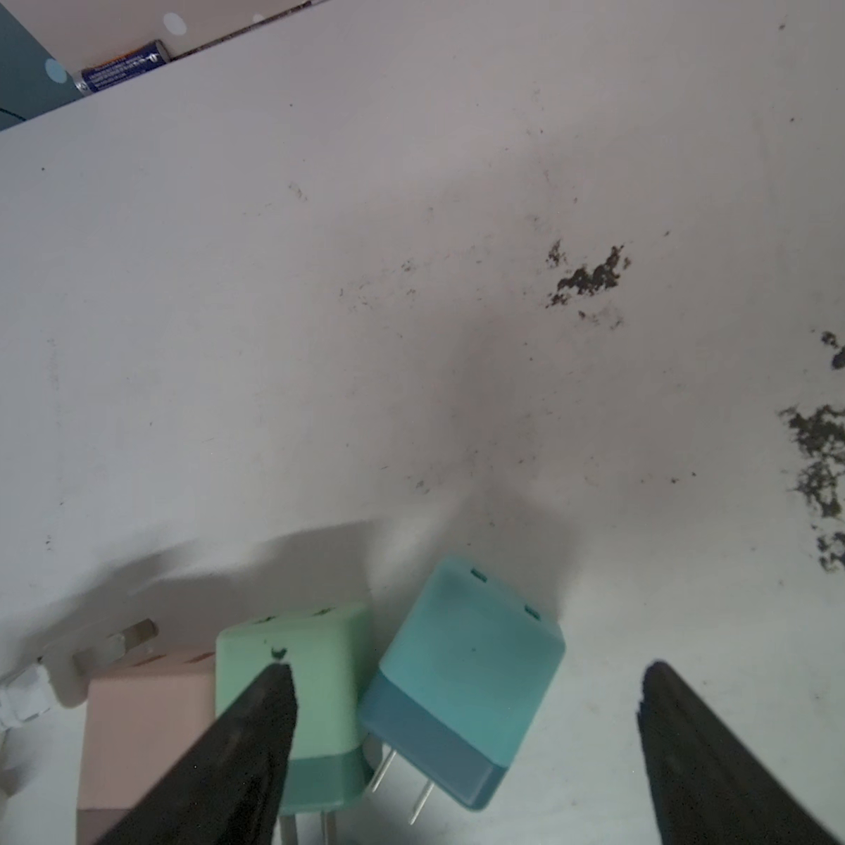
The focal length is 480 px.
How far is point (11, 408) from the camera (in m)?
0.184
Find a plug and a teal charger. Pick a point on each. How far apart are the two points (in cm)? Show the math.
Plug: at (317, 641), depth ≈ 13.1 cm
Teal charger: at (472, 658), depth ≈ 12.5 cm
Gap in the image plane ≈ 4.3 cm
Depth gap = 13.1 - 12.5 = 0.6 cm
Total distance = √(gap in the image plane² + depth gap²) = √(4.3² + 0.6²) = 4.3 cm
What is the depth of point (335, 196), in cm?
17.9
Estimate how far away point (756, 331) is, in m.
0.151
